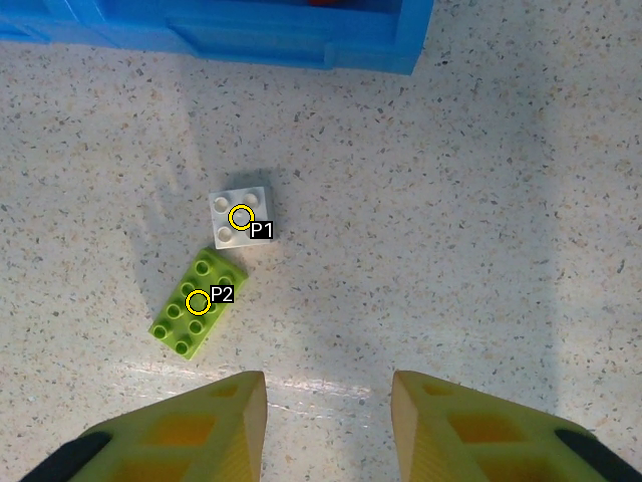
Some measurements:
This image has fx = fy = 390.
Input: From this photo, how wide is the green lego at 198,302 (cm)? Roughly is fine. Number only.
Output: 3
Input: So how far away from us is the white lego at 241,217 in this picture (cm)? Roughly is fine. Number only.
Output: 22
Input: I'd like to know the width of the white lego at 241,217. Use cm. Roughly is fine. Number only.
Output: 3
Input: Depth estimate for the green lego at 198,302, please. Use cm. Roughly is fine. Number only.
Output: 23
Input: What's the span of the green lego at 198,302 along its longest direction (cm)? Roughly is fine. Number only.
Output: 6
